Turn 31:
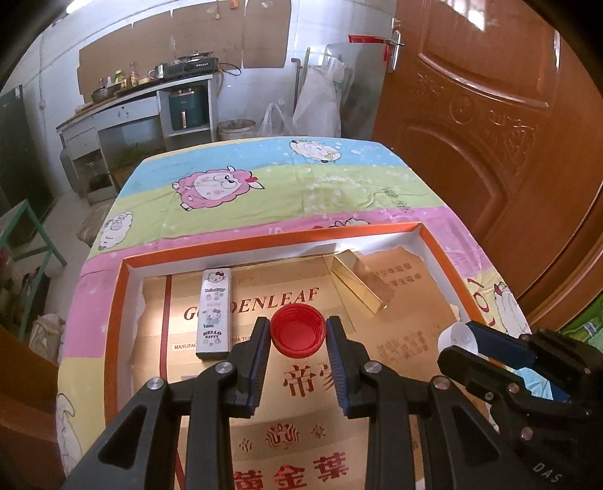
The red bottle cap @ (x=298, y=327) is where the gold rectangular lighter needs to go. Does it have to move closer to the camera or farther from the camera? Closer
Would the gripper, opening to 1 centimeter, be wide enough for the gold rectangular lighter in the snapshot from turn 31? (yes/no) No
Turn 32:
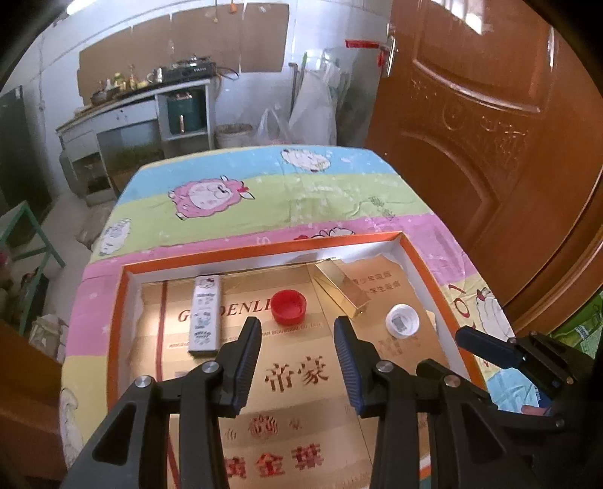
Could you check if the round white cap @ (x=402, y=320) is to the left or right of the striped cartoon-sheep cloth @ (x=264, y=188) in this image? Right
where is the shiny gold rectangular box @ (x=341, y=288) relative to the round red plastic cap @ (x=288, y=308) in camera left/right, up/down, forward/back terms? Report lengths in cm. 4.6 centimeters to the right / 1.6 centimeters up / 0.4 centimeters forward
